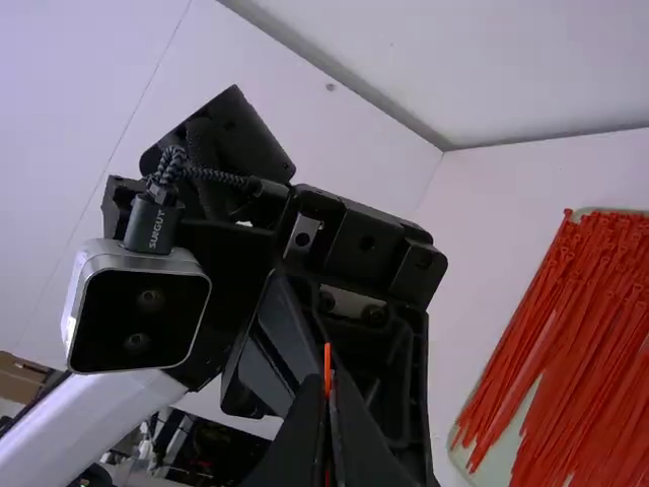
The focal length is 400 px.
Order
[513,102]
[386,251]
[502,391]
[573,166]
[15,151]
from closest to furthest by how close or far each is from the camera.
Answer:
[386,251], [502,391], [573,166], [513,102], [15,151]

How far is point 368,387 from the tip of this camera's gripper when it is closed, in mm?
56

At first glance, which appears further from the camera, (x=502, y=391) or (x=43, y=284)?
(x=43, y=284)

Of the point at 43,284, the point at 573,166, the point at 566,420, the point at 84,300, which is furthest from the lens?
the point at 43,284

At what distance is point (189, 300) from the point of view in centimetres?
14.4

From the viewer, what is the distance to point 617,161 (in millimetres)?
510

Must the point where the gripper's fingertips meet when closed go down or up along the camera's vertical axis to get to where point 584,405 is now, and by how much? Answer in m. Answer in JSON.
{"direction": "down", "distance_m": 0.127}

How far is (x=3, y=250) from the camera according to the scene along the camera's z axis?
692 mm

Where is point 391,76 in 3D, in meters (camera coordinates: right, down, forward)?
(0.124, -0.323, 0.745)

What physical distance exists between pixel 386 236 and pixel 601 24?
17.46 inches

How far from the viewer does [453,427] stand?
54.1cm

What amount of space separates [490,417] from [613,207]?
0.989 ft

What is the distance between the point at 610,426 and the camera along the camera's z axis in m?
0.38

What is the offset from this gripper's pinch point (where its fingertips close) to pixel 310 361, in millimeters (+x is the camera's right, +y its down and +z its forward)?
(-5, -1, 25)

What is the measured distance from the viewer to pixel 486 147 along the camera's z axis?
782mm

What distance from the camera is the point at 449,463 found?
523 millimetres

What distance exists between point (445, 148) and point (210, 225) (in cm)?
85.0

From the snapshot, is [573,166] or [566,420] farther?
[573,166]

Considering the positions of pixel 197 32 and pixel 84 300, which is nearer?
pixel 84 300

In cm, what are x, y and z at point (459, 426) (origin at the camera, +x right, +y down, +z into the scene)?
(18.1, 24.0, 53.2)

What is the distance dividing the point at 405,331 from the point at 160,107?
0.73m

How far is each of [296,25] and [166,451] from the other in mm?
1771

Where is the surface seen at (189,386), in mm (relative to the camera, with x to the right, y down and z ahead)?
(-85, 85, 245)

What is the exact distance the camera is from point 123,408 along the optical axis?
24.9cm

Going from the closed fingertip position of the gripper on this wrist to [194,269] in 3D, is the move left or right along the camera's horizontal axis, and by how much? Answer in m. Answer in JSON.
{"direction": "left", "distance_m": 0.048}

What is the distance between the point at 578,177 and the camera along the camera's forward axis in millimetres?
552

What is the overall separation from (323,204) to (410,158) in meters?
0.78
